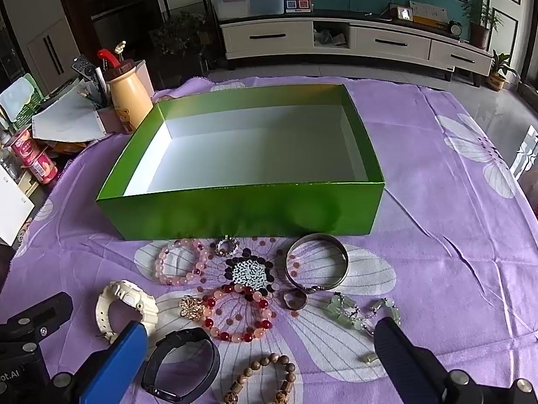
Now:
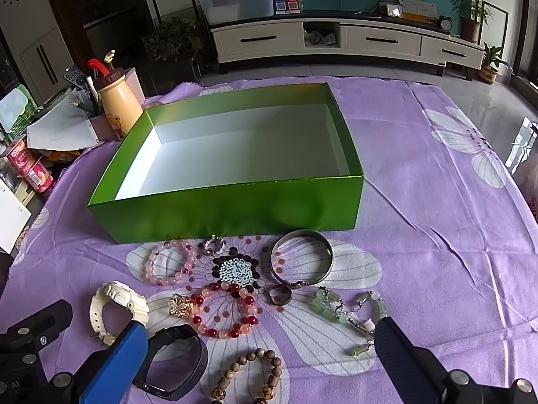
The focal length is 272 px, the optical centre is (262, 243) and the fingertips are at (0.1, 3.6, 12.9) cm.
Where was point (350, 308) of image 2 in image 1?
[365, 314]
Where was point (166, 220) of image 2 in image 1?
[178, 217]
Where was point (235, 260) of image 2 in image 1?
[249, 262]
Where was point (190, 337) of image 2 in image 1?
[201, 340]
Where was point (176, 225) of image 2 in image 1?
[188, 224]
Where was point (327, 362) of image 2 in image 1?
[341, 369]
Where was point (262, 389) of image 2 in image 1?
[275, 395]
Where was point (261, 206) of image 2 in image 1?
[276, 208]
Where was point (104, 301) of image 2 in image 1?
[111, 300]
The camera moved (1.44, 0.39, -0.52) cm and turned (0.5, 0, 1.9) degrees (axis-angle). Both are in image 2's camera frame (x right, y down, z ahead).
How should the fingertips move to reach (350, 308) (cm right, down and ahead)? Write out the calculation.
Same point in image 1: (365, 314)
Lens distortion: too large to triangulate
Depth by eye: about 22.3 cm
Right of the camera: about 7.7 cm
Down from the camera: about 5.6 cm
From the fingertips = (right, down, depth) - fingertips = (7.7, 5.6, 22.3) - (0.1, 3.6, 12.9) = (7.6, 2.0, 9.4) cm
Would closing now pinch that exact spot? no
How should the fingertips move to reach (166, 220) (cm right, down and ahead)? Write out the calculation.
Same point in image 1: (178, 217)
Lens distortion: too large to triangulate
Depth by eye: about 26.0 cm
Right of the camera: about -9.5 cm
Down from the camera: about -2.4 cm
From the fingertips = (right, down, depth) - fingertips = (-9.5, -2.4, 26.0) - (0.1, 3.6, 12.9) = (-9.6, -6.0, 13.1) cm
Would closing now pinch that exact spot? no
